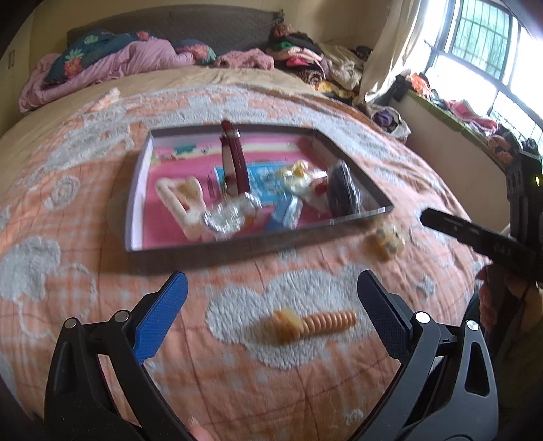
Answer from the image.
Q: From the viewpoint of this shot, is point (361, 250) under 0.097 m away? True or false?
A: False.
Q: How far do you reckon the orange spiral clip located at (313, 324) is from point (157, 152)?
A: ~0.31 m.
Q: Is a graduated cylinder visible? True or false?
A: False.
